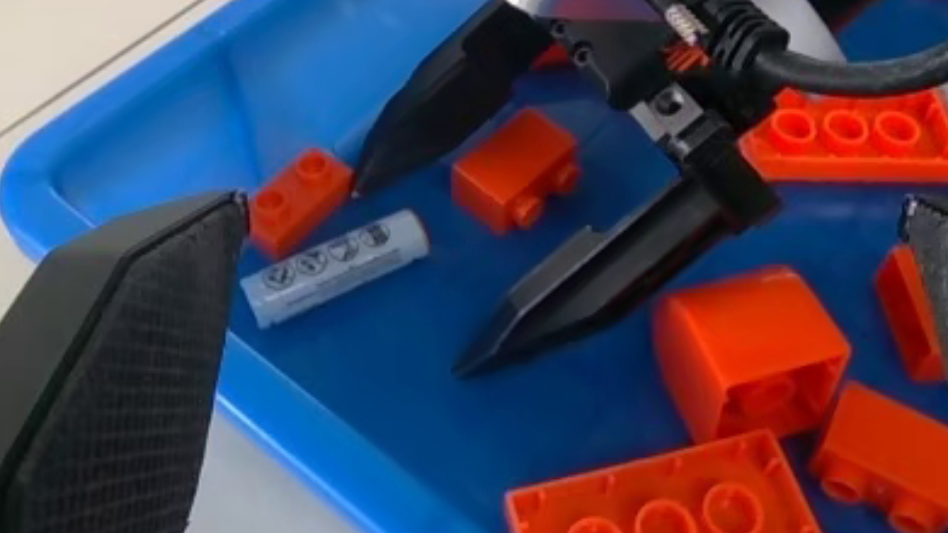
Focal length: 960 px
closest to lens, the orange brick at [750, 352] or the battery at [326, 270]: The orange brick.
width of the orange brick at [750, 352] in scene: 39 mm.
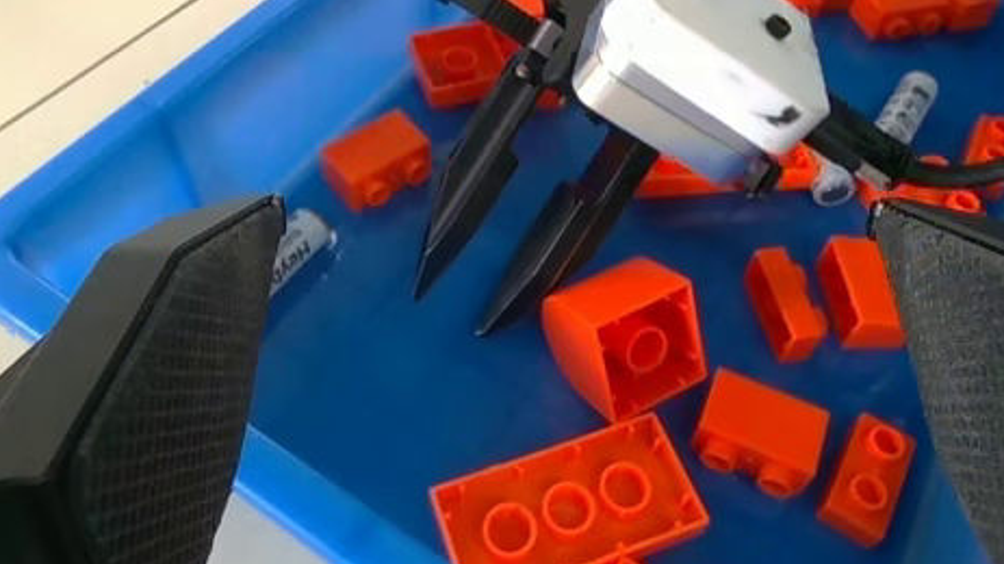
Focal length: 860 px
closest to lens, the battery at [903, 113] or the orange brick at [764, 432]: The orange brick.
